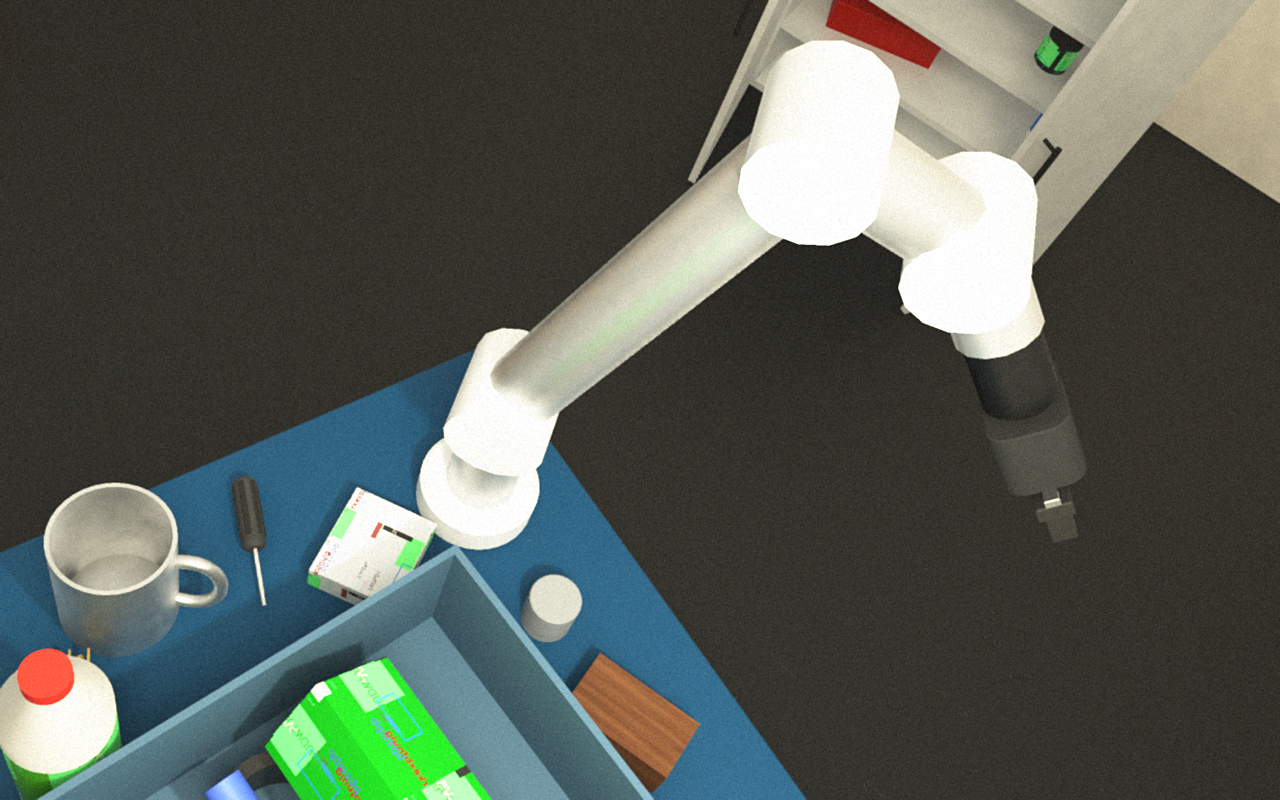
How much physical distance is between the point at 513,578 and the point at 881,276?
155.7 centimetres

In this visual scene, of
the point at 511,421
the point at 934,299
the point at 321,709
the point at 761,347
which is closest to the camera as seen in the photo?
the point at 934,299

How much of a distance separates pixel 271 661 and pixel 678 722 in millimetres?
322

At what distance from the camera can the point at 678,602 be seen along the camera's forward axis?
2007 mm

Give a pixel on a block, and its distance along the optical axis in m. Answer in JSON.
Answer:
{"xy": [635, 721], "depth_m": 1.018}

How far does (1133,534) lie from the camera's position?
7.639 ft

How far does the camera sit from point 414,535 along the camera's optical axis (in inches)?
42.02

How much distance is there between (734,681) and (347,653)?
107.0cm

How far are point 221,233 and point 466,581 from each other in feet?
4.443

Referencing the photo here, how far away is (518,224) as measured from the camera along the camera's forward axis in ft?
7.617

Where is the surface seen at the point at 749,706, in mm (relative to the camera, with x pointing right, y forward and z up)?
(163, 1947, -456)

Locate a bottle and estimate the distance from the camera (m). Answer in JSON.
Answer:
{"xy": [55, 721], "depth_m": 0.784}

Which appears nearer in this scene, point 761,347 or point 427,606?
point 427,606

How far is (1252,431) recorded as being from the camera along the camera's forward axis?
2551 mm

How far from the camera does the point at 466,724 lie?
1.021 meters

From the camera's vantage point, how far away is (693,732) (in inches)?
40.42

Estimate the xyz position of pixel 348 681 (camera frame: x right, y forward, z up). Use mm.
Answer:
(-197, 883, -190)

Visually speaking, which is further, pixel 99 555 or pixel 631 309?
pixel 99 555

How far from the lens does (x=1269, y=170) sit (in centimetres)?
293.3
